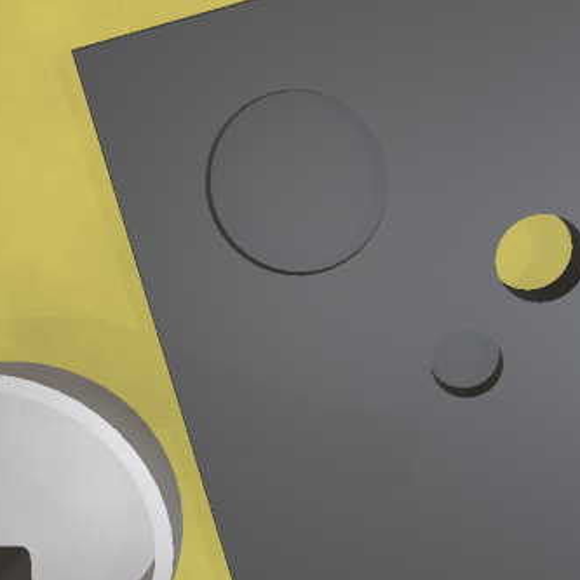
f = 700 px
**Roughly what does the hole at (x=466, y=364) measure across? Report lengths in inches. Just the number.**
0.6

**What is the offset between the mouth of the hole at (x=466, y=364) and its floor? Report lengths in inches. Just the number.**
0.2

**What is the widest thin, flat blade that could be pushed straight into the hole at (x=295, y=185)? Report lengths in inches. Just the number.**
1.4

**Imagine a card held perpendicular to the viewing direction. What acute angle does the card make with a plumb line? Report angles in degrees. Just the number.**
75

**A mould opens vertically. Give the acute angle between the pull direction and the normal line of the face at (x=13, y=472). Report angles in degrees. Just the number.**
0

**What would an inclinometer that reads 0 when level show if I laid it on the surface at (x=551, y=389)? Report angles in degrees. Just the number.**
0

